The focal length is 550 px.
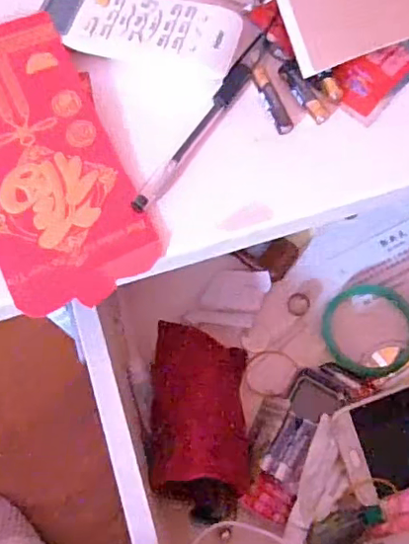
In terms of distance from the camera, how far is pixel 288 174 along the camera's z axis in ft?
1.061

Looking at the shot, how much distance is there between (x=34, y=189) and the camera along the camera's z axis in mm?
315

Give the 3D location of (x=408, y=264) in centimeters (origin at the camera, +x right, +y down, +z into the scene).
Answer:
(17.3, -0.7, 46.3)

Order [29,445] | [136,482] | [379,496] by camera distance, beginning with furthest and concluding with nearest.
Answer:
[29,445], [379,496], [136,482]

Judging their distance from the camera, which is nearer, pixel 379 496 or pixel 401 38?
pixel 401 38

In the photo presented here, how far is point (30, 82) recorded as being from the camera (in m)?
0.328

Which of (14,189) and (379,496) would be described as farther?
(379,496)

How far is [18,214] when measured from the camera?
310 mm

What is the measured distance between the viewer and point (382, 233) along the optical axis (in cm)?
47.5

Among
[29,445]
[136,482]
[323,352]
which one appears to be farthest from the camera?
[29,445]

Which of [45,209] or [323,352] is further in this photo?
[323,352]

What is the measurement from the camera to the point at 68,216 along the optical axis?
311mm

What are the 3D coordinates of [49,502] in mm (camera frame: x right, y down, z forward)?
(-192, 286, 688)

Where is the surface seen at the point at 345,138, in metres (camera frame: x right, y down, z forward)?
(0.084, -0.080, 0.328)

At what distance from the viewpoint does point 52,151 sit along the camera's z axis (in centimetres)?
32.0

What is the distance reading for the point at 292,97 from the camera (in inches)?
12.97

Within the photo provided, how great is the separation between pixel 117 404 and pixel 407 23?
29.6 cm

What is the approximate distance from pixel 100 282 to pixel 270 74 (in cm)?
16.2

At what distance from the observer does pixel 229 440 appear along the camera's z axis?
0.377 m

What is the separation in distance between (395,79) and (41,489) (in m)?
0.616

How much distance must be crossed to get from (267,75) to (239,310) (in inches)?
7.49

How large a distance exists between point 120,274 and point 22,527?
1.679 feet

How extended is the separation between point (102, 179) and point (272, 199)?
0.098 meters
